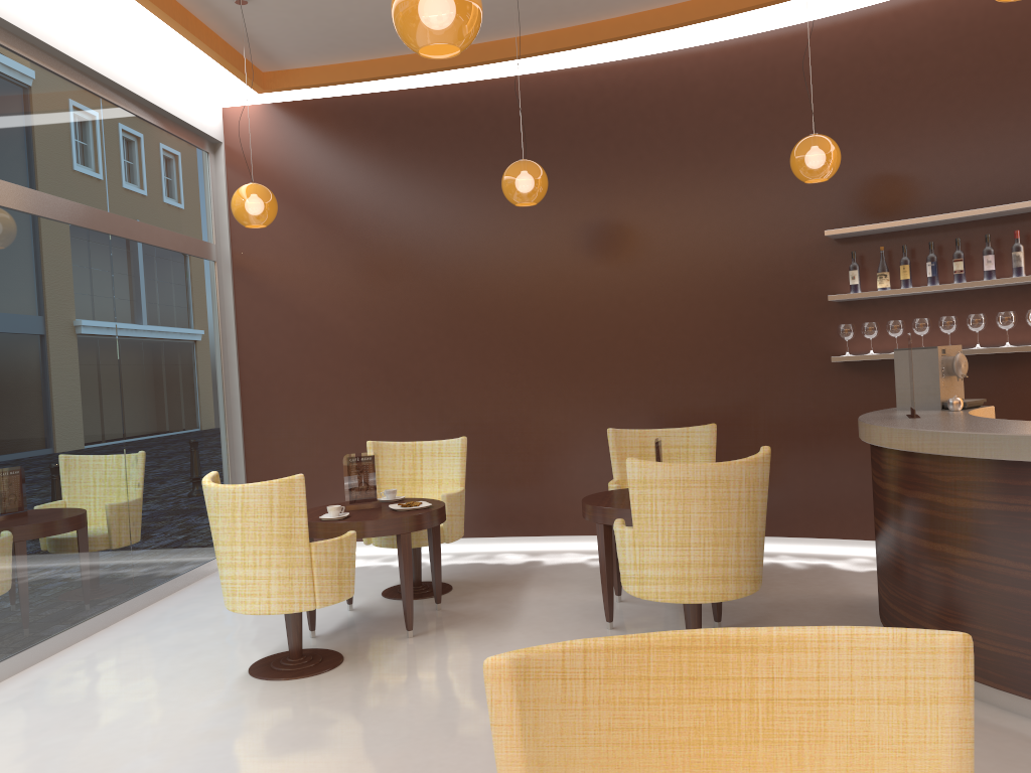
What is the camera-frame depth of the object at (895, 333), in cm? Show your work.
Edges: (896, 319), (896, 349)
True span across the line of sight ≈ 20.1 cm
Span in the image = 349 - 319 = 30 px
Focal length ≈ 890 px
Depth = focal length × true span / span in the image = 890 × 20.1 / 30 = 596.3 cm
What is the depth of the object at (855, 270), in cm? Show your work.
Edges: (852, 251), (855, 293)
True span across the line of sight ≈ 28.5 cm
Span in the image = √((855 - 852)² + (293 - 251)²) = 42 px
Depth = focal length × true span / span in the image = 890 × 28.5 / 42 = 603.9 cm
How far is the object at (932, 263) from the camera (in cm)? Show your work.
Edges: (931, 241), (933, 285)
True span across the line of sight ≈ 29.0 cm
Span in the image = √((933 - 931)² + (285 - 241)²) = 44 px
Depth = focal length × true span / span in the image = 890 × 29.0 / 44 = 586.6 cm
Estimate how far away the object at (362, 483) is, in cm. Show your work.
Edges: (360, 453), (364, 507)
True span across the line of sight ≈ 31.9 cm
Span in the image = √((364 - 360)² + (507 - 453)²) = 54 px
Depth = focal length × true span / span in the image = 890 × 31.9 / 54 = 525.8 cm
